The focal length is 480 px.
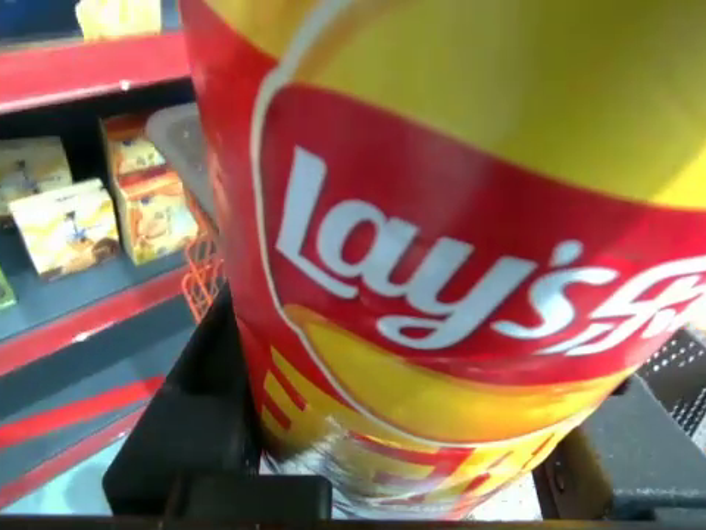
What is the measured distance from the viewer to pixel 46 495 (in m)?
0.922

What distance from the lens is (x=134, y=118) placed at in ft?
2.361

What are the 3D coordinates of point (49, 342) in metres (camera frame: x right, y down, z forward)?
(-0.414, 0.105, 0.657)

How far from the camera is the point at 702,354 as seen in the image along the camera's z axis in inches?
18.47

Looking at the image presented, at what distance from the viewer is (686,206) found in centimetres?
4.1

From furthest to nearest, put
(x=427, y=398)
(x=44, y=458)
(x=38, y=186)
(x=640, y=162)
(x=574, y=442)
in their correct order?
(x=44, y=458)
(x=38, y=186)
(x=574, y=442)
(x=427, y=398)
(x=640, y=162)

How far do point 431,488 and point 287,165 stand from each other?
0.196 ft

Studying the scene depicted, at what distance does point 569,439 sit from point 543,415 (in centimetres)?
2.4

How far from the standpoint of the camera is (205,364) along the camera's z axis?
0.294 feet

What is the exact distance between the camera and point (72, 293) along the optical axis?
69.4cm

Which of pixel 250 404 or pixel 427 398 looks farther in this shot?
pixel 250 404

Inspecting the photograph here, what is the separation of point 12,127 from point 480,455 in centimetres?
80.9

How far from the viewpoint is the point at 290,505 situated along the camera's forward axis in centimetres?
6.8

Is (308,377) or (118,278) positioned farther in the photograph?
(118,278)

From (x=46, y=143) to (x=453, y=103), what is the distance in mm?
789

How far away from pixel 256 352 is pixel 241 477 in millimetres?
19

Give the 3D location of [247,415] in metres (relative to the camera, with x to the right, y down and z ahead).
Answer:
(-0.018, 0.026, 0.085)

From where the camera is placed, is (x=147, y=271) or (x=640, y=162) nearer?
(x=640, y=162)

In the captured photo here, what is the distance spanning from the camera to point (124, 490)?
70mm

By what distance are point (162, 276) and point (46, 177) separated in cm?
21.0

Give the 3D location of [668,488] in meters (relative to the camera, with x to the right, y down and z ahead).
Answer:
(0.047, 0.033, 0.072)

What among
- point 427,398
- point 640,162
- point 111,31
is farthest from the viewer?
point 111,31

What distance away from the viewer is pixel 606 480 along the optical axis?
73mm
